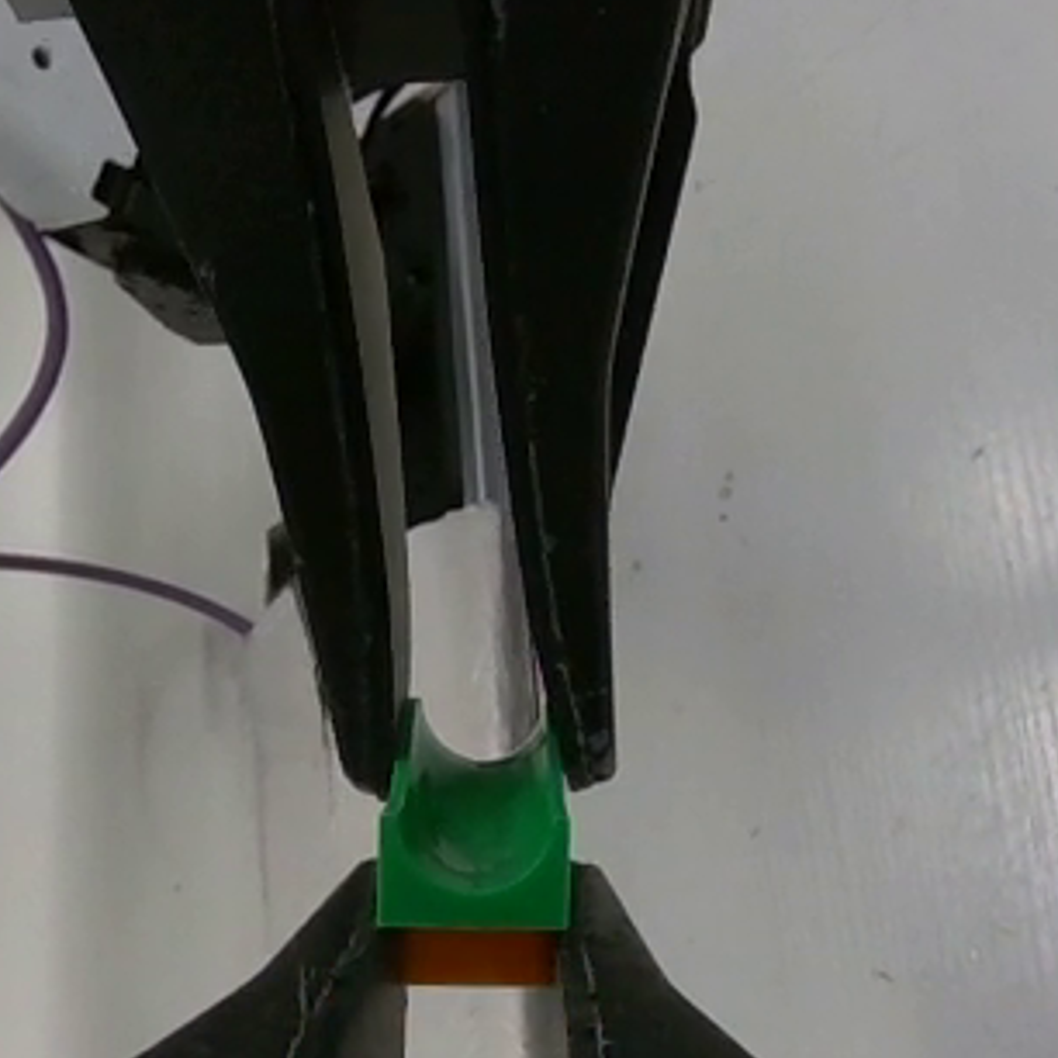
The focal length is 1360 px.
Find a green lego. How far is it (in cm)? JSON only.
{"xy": [475, 834], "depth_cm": 13.0}
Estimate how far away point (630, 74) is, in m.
0.10
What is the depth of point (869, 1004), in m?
0.37
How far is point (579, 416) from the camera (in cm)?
11.2
